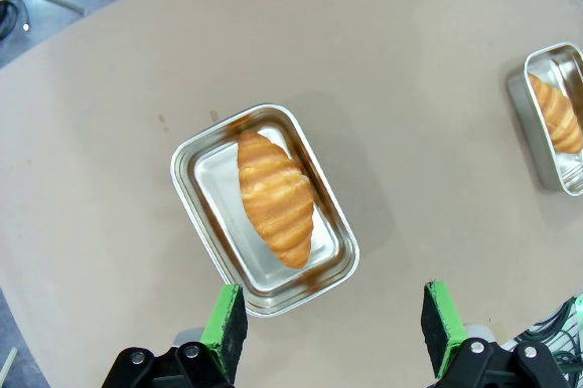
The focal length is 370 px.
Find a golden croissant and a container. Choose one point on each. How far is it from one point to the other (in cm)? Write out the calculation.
Golden croissant: at (276, 190), depth ≈ 33.8 cm
Container: at (204, 172), depth ≈ 37.0 cm
Gap across the image ≈ 8.3 cm
Depth gap = 37.0 - 33.8 = 3.2 cm
Straight-line distance = √(gap across the image² + depth gap²) = √(8.3² + 3.2²) = 8.9 cm
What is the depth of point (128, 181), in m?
0.360
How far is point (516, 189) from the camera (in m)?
0.420
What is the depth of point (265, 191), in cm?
33.7
